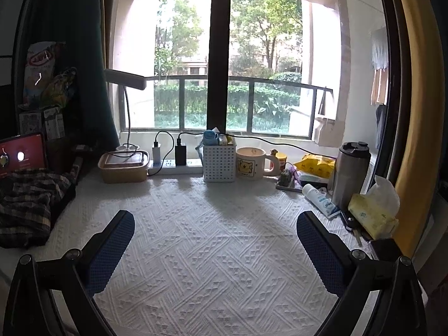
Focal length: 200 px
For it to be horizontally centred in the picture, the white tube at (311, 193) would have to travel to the left.
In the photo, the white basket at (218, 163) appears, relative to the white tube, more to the left.
